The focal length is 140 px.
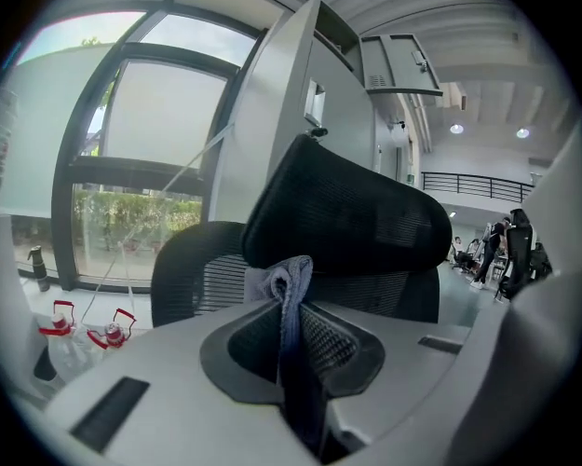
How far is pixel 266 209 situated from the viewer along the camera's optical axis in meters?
0.099

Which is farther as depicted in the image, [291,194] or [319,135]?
[319,135]

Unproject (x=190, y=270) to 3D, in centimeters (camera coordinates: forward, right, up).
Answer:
(13.1, -10.8, -4.1)

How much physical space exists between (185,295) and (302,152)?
0.613 ft

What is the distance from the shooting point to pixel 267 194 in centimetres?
9.8

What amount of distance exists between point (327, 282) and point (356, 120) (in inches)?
15.38

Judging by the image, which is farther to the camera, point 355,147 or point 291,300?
point 355,147

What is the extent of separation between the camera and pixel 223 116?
2.274 feet

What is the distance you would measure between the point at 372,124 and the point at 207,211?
34.69 inches

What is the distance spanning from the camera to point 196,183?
2.238ft

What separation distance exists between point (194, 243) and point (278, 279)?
101mm

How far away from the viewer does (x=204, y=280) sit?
0.463ft

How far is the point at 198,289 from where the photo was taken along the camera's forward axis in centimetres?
13.6

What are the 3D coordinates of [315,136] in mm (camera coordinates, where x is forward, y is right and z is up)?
(213, 42, 165)

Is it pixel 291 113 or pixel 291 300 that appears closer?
pixel 291 300

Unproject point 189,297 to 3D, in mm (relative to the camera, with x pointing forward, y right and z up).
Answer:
(128, -111, -72)

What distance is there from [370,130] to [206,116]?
97.6 centimetres

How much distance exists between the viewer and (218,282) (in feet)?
0.483

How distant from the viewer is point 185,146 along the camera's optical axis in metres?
0.673

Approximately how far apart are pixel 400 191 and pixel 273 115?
0.260m

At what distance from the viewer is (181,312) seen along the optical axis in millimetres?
119

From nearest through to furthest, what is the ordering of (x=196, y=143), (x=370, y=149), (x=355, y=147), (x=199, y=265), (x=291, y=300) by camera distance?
(x=291, y=300) < (x=199, y=265) < (x=355, y=147) < (x=370, y=149) < (x=196, y=143)

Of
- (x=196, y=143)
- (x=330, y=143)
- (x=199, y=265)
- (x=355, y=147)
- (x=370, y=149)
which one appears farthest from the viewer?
(x=196, y=143)
